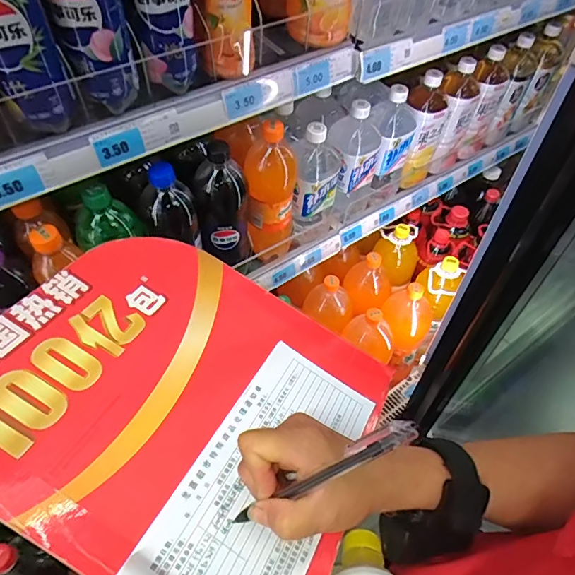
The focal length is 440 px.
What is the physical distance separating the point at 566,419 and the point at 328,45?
1432mm

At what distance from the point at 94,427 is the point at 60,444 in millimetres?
22

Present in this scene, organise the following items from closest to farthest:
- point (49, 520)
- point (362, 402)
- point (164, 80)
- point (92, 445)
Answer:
point (49, 520) → point (92, 445) → point (362, 402) → point (164, 80)

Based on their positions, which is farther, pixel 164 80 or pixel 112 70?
pixel 164 80

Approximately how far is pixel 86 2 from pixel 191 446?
0.384 metres

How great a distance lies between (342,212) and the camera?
2.874 ft

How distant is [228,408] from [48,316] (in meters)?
0.155

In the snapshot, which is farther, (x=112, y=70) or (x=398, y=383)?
(x=398, y=383)

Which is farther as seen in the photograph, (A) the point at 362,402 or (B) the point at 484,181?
(B) the point at 484,181

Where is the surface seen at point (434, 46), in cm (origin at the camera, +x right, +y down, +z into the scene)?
(23.6, -38.5, 71.0)

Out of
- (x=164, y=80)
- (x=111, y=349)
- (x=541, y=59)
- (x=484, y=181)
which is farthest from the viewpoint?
(x=484, y=181)

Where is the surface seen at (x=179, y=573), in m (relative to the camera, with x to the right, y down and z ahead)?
(-0.065, 0.171, 0.265)

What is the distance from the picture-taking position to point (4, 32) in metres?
0.369

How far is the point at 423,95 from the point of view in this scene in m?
0.848

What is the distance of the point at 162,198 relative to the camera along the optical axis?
0.578 metres

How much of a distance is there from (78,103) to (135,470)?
37.2 cm

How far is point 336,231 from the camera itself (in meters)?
0.880

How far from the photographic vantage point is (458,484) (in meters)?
0.310

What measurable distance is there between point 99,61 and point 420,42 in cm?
48.7

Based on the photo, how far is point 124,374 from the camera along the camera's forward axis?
1.093ft

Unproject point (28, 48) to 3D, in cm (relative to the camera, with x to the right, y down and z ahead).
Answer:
(-22.5, -20.7, 38.4)

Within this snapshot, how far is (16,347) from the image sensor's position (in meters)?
0.317

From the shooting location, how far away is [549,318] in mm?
1245
